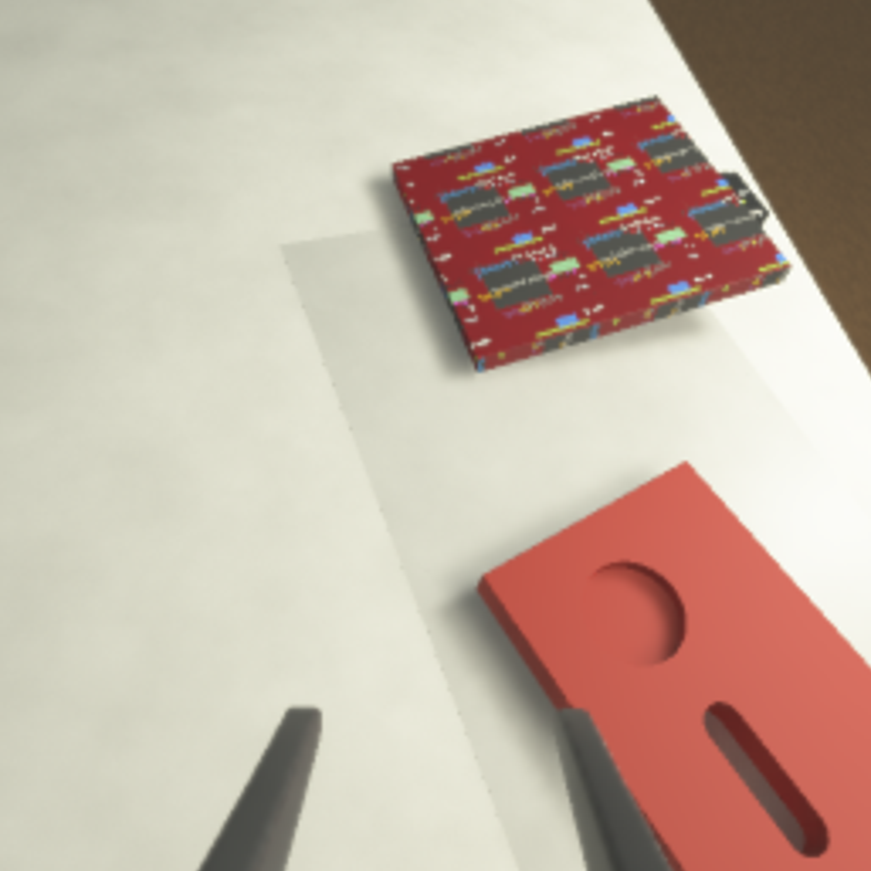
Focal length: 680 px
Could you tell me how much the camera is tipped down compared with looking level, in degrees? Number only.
55

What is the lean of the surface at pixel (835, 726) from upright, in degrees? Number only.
90

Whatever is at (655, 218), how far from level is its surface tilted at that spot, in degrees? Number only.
11

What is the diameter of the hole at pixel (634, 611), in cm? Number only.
5

